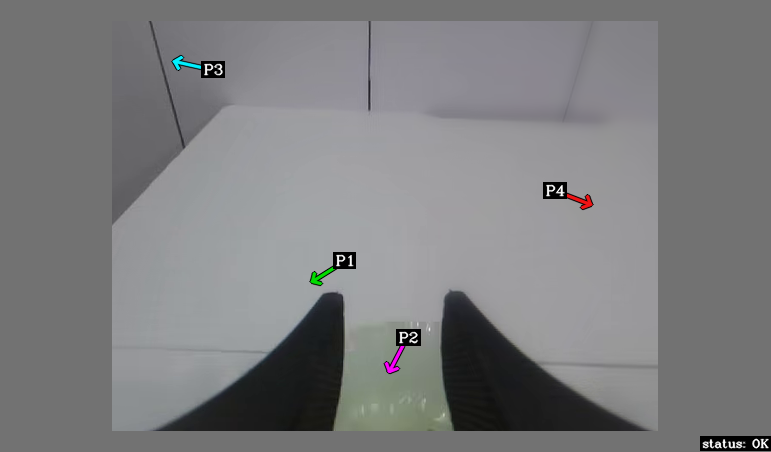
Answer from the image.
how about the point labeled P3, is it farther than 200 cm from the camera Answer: nope
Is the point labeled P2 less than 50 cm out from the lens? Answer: yep
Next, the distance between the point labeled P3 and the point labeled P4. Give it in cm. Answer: 79.3 cm
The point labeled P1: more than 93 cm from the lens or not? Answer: nope
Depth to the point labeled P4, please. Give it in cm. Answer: 60.3 cm
